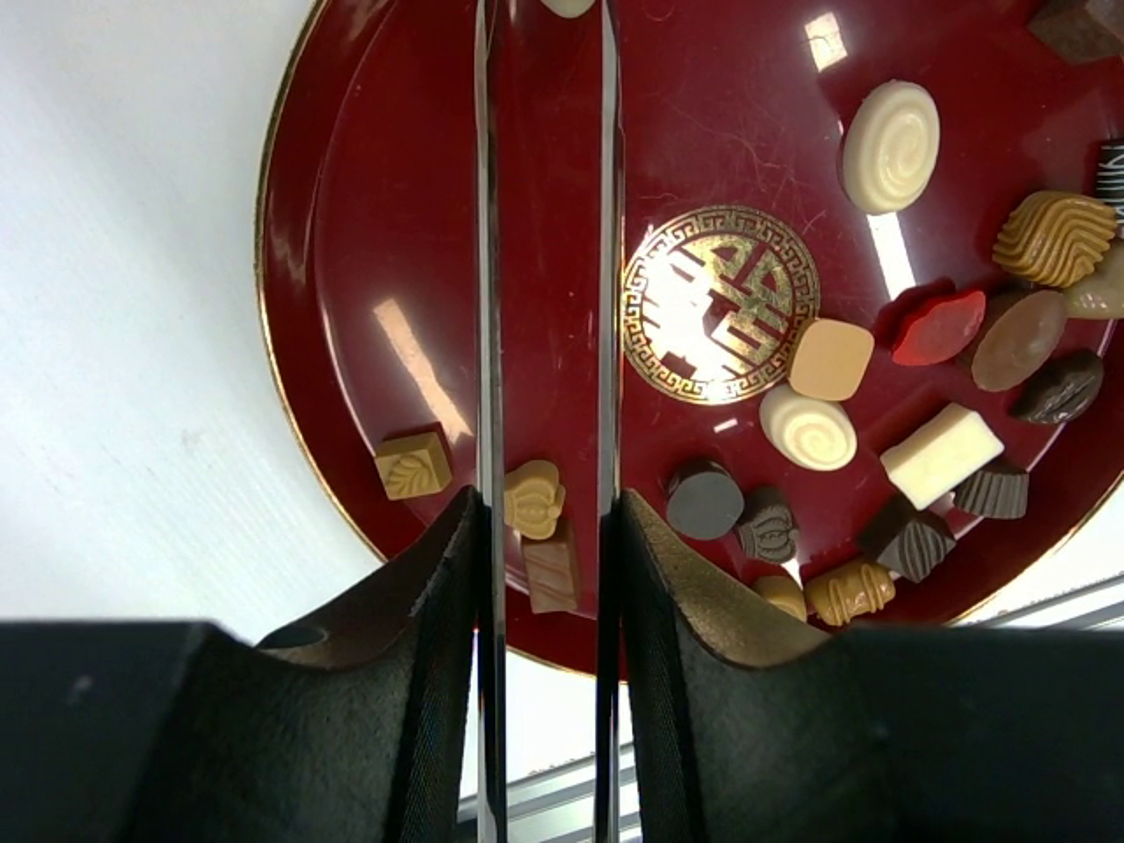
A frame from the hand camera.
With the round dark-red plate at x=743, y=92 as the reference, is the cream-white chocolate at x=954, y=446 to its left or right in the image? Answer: right
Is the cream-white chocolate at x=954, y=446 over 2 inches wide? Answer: no
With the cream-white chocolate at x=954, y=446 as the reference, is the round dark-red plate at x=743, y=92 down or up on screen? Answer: up
